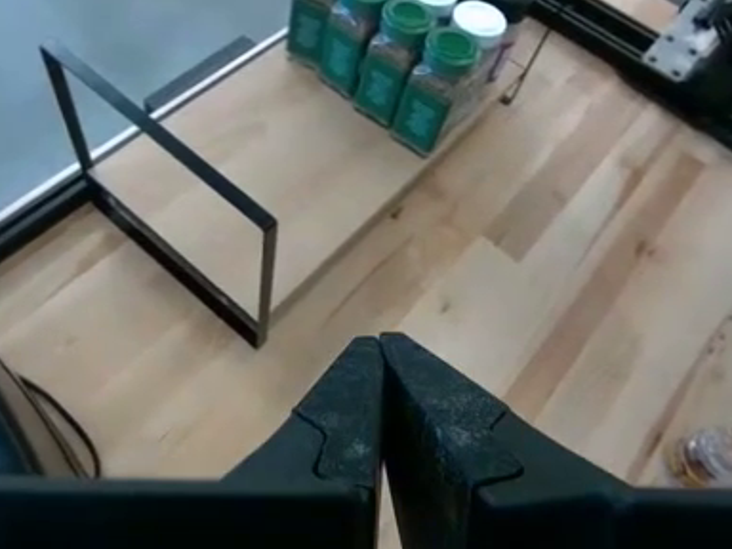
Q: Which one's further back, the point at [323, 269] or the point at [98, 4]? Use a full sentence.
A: Of the point at [323, 269] and the point at [98, 4], the more distant from the viewpoint is the point at [98, 4].
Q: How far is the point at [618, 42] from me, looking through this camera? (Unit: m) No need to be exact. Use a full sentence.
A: The estimated depth of the point at [618, 42] from the camera is 0.75 meters.
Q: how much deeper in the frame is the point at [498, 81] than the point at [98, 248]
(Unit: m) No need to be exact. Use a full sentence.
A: The range offset of the point at [498, 81] beyond the point at [98, 248] is 0.11 meters.
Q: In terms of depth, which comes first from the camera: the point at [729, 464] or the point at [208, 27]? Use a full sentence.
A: Between the point at [729, 464] and the point at [208, 27], the one that comes first in depth is the point at [729, 464].
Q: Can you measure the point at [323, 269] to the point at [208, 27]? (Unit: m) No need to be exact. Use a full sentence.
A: The segment joining the point at [323, 269] and the point at [208, 27] has a length of 1.55 meters.
